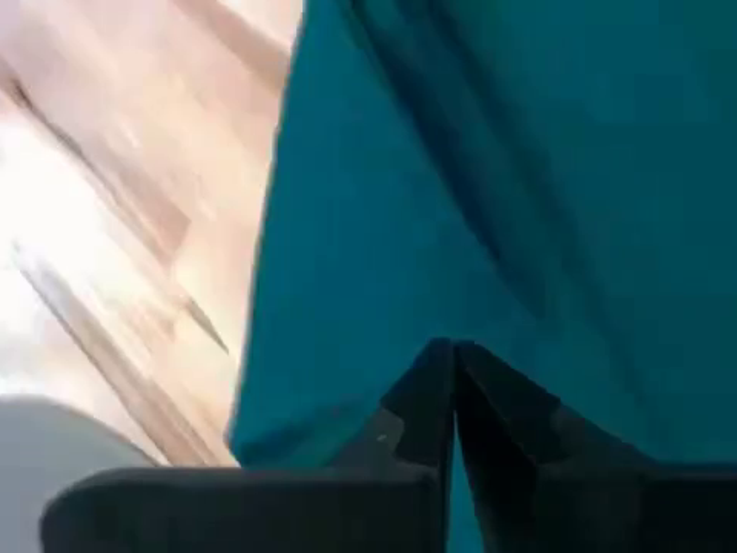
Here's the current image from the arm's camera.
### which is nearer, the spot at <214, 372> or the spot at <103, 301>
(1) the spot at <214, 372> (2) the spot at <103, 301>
(1)

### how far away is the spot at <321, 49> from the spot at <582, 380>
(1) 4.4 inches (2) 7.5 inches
(1)

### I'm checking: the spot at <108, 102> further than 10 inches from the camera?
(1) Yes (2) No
(2)

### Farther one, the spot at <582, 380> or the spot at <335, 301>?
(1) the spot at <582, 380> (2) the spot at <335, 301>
(2)

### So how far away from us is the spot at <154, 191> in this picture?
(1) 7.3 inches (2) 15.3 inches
(1)

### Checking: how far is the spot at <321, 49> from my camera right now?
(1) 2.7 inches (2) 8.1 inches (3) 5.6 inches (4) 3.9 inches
(3)

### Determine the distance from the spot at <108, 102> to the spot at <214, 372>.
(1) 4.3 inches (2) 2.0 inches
(1)

